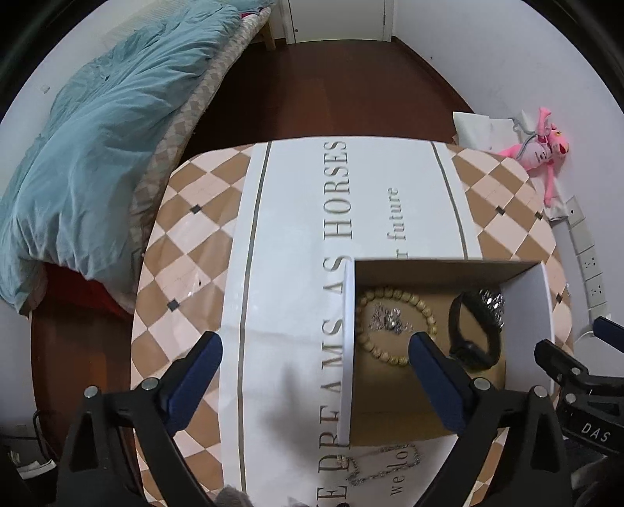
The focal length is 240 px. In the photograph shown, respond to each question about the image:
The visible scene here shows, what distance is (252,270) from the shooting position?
0.233 m

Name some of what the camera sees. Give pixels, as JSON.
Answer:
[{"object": "wooden bead bracelet", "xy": [421, 308]}, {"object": "white lettered band", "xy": [296, 234]}, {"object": "blue quilt", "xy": [97, 156]}, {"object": "silver chain", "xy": [374, 469]}, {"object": "black band", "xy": [474, 343]}]

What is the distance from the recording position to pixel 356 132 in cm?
90.7

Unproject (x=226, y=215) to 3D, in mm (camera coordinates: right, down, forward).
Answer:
(-100, -57, 258)

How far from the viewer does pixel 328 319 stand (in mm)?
210

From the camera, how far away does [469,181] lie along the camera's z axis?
250 mm

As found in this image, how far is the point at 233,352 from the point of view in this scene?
206 millimetres

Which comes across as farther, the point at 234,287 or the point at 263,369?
the point at 234,287

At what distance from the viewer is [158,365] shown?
204 mm

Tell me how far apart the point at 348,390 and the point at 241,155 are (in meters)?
0.302

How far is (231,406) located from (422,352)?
0.183 meters

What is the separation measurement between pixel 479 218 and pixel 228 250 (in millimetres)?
290

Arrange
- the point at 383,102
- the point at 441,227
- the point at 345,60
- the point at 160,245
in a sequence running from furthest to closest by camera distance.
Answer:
the point at 345,60 > the point at 383,102 > the point at 160,245 > the point at 441,227

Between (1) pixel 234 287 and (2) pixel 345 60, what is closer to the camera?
(1) pixel 234 287

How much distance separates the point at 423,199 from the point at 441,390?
0.738 feet

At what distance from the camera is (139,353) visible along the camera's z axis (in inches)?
8.24

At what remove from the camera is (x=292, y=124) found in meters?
0.953

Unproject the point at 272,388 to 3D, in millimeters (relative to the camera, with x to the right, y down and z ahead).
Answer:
(-37, 110, 192)
